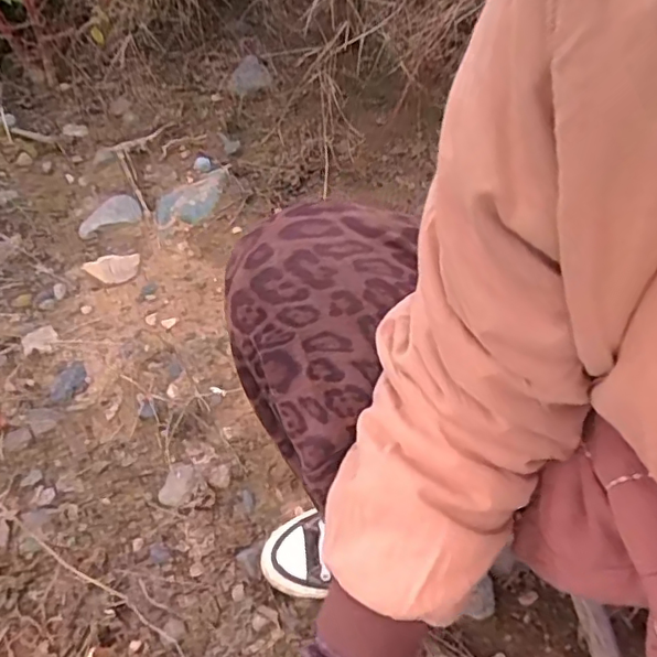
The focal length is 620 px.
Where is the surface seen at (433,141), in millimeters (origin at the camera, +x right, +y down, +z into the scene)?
(175, -310, 1033)

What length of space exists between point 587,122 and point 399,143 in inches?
34.97

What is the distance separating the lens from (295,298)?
0.372 meters

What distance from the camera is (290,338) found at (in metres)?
0.381

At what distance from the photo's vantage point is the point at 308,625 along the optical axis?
643 mm

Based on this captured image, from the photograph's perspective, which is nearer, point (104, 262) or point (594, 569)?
point (594, 569)

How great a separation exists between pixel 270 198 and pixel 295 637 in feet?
1.946

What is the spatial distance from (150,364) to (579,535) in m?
0.585

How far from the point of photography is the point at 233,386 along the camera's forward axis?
0.778 meters

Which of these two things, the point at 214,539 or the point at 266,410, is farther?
the point at 214,539

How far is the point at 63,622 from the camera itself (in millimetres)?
618

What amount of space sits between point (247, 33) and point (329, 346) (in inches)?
37.26

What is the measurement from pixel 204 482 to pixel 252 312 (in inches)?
15.49

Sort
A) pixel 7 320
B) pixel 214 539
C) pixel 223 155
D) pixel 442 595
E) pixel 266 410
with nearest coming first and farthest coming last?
1. pixel 442 595
2. pixel 266 410
3. pixel 214 539
4. pixel 7 320
5. pixel 223 155

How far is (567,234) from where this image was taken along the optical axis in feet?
0.649

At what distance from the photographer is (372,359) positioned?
1.251 feet

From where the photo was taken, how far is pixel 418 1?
34.71 inches

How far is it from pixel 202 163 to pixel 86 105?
252mm

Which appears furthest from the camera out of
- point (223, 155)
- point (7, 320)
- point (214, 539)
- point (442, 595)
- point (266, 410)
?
point (223, 155)

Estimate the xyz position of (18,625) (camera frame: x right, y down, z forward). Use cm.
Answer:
(-31.7, 30.4, 63.7)

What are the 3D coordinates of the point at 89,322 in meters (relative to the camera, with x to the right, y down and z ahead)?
(-0.321, -0.008, 0.839)

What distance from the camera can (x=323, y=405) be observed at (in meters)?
0.392

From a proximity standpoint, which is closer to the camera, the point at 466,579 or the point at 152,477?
the point at 466,579
